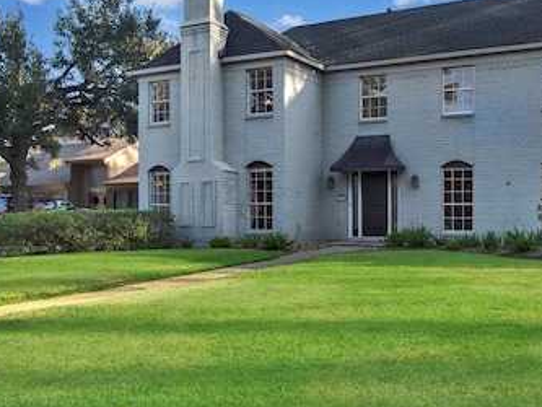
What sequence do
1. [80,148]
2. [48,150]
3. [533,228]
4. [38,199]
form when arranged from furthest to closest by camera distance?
1. [80,148]
2. [38,199]
3. [48,150]
4. [533,228]

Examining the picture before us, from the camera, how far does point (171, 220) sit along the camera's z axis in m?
19.1

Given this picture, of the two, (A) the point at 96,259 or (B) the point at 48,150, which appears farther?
(B) the point at 48,150

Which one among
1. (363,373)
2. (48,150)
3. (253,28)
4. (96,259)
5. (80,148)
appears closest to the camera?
(363,373)

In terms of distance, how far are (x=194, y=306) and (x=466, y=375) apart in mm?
3912

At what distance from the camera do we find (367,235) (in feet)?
61.8

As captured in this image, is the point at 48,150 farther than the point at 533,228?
Yes

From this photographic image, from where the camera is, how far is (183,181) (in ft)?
64.2

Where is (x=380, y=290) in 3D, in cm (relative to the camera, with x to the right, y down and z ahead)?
(153, 122, 807)

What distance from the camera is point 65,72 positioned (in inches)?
1112

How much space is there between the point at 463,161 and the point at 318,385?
47.3ft

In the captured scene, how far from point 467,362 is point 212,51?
1633cm

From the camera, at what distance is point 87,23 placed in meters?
27.5

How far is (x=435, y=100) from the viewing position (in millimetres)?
17701

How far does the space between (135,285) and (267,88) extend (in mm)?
10295

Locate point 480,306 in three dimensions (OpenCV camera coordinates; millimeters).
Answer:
(2467, 1216, 6641)

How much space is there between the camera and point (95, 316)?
23.2 feet

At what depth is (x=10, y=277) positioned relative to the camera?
35.2 feet

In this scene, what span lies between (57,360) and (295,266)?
22.7ft

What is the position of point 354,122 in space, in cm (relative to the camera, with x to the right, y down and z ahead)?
(278, -268, 1924)

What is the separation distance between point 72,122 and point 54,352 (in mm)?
25819

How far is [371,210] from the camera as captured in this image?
61.9 feet

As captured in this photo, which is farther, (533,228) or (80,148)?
(80,148)
